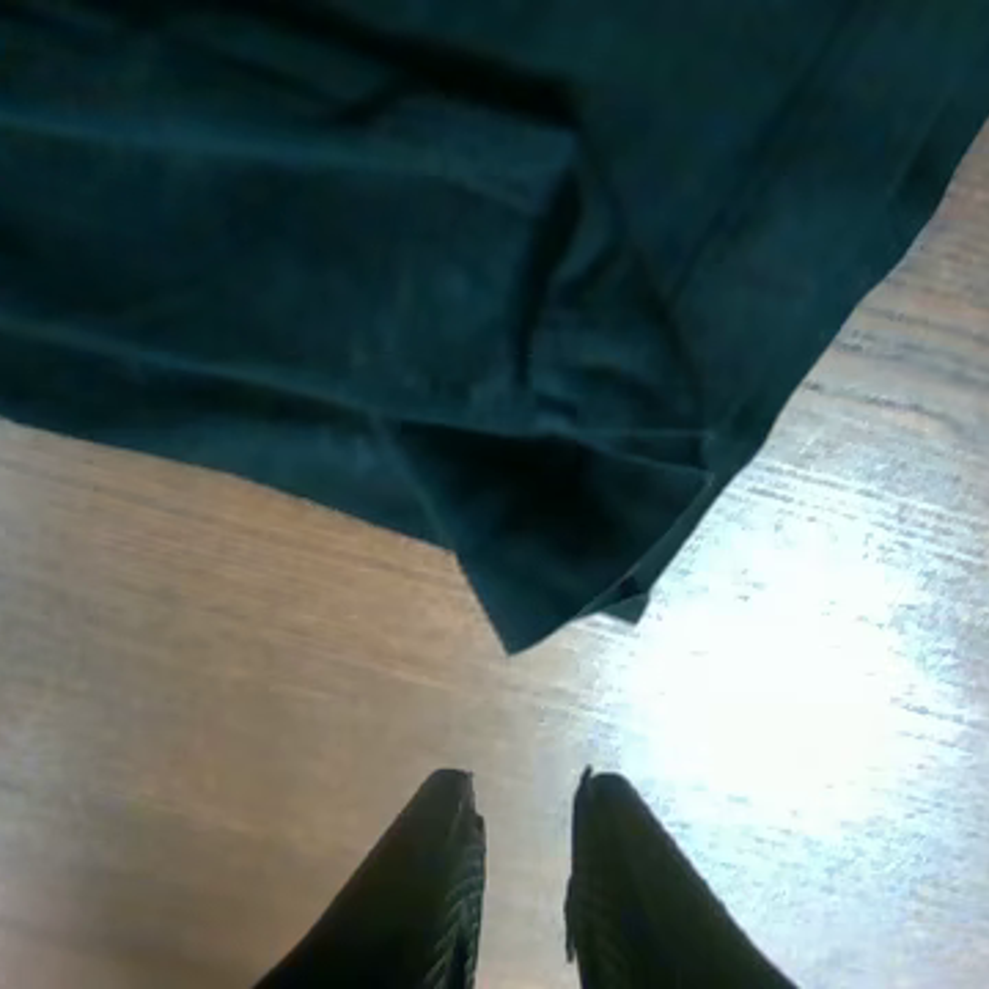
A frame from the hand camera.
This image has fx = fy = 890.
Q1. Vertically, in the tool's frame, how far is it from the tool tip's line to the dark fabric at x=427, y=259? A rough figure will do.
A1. In the wrist camera image, the vertical offset of the dark fabric at x=427, y=259 from the gripper's pointing line is 39 mm up.

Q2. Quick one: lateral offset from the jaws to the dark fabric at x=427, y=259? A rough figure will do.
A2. Lining my fingers up with the dark fabric at x=427, y=259 takes a sideways move of 20 mm to the left.

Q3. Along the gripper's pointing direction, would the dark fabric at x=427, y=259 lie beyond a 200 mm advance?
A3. no

